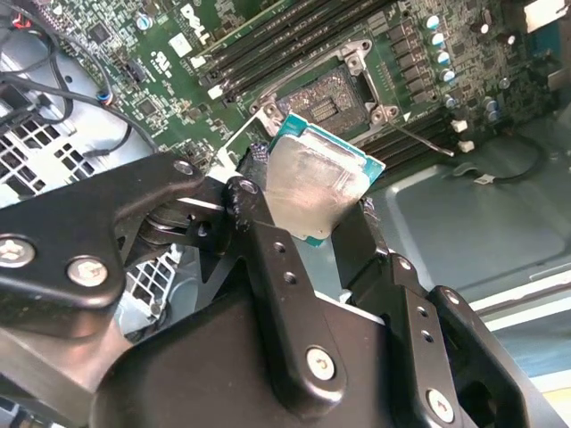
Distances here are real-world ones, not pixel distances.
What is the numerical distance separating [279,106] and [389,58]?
0.287ft

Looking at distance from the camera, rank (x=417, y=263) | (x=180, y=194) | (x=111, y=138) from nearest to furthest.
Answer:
(x=180, y=194), (x=417, y=263), (x=111, y=138)

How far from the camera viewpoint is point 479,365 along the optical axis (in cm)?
9.3

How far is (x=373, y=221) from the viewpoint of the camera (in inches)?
5.51

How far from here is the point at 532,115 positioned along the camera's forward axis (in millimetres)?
280

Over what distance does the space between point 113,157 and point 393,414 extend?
0.319 metres

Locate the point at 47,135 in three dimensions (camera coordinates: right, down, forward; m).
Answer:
(-0.195, -0.064, 0.289)

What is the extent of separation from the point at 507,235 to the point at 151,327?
29.5cm

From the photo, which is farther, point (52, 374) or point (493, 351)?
point (493, 351)

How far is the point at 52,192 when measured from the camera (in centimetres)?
7.2

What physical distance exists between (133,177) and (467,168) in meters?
0.268

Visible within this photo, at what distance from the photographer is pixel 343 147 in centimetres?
13.8

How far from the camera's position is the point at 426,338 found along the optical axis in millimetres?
85

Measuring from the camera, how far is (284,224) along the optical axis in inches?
6.16

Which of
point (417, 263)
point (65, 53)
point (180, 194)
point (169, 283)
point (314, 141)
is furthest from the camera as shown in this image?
point (169, 283)

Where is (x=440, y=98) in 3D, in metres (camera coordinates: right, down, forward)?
(0.122, -0.089, 0.273)

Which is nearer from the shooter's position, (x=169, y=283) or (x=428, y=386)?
(x=428, y=386)

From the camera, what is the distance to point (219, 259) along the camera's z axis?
10.8cm

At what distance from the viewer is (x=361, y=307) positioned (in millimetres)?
113

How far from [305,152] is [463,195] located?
0.617 ft

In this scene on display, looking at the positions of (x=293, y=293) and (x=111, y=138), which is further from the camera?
(x=111, y=138)

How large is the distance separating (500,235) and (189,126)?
0.794 ft

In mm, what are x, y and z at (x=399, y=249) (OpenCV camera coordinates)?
(85, 27, 260)
